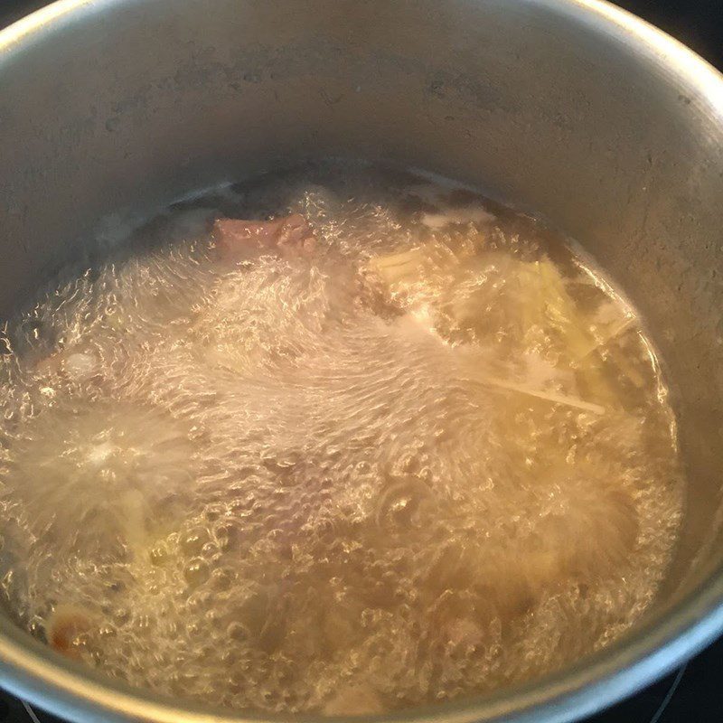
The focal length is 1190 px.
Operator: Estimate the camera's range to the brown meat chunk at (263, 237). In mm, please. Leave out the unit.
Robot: 430
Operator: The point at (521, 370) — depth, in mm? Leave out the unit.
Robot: 398
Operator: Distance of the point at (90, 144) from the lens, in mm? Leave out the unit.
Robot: 417
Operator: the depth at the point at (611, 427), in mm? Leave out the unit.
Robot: 389
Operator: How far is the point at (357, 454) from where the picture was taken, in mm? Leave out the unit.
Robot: 376
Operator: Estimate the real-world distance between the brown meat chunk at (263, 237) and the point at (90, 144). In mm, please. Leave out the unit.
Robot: 69
